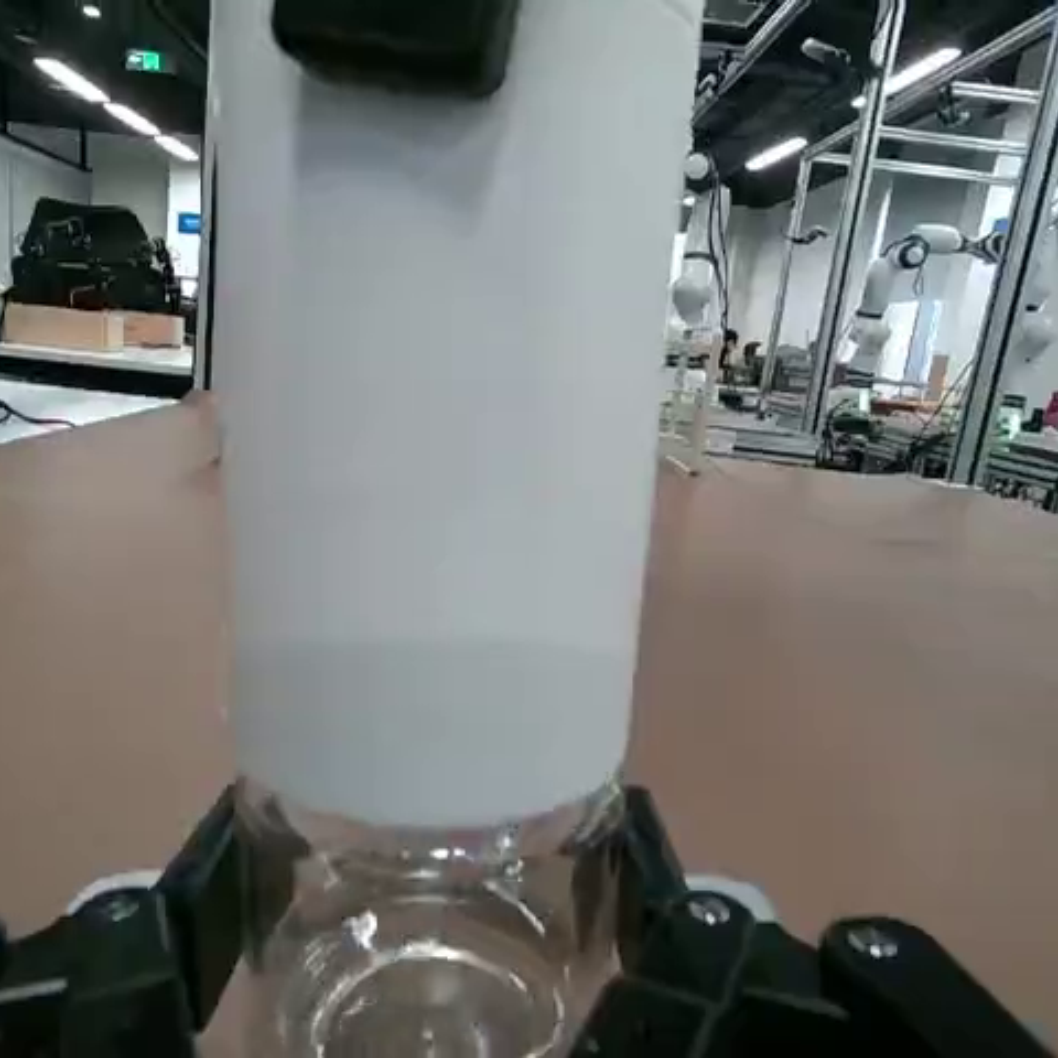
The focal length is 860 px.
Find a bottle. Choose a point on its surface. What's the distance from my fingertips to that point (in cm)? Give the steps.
Where the fingertips would meet: pixel (441, 818), depth ≈ 15.6 cm
Bottle: pixel (441, 265), depth ≈ 9.8 cm
Forward = object depth − fingertip depth = 9.8 − 15.6 = -5.8 cm
Right of the fingertips ≈ 0.3 cm
Down from the fingertips ≈ -8.2 cm
Straight-line distance = √(forward² + right² + down²) = √((-5.8)² + 0.3² + (-8.2)²) = 10.0 cm
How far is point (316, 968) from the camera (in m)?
0.124
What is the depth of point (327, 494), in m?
0.107
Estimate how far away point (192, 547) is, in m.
0.513
